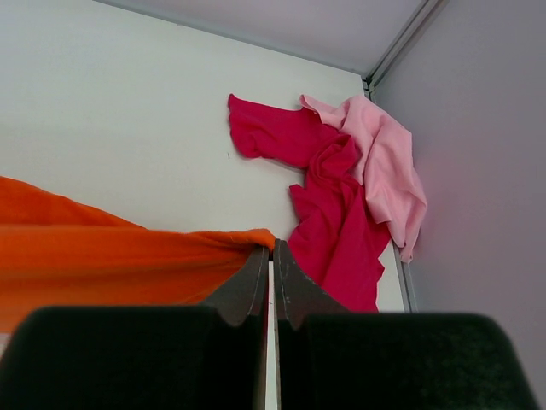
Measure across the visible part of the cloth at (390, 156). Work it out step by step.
Real span ≈ 10.0 cm
Edge pixels: (356, 178), (412, 143)
Span in the image = √((412 − 356)² + (178 − 143)²) = 66 px
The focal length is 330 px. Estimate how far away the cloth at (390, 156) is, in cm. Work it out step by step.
Distance from the camera = focal length × real span ÷ span in the image = 330 × 10.0 ÷ 66 = 50.0 cm
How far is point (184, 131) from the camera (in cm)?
53.3
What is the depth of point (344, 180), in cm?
51.8
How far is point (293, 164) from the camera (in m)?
0.552
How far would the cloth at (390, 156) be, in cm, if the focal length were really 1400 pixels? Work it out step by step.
Distance from the camera = focal length × real span ÷ span in the image = 1400 × 10.0 ÷ 66 = 212.1 cm
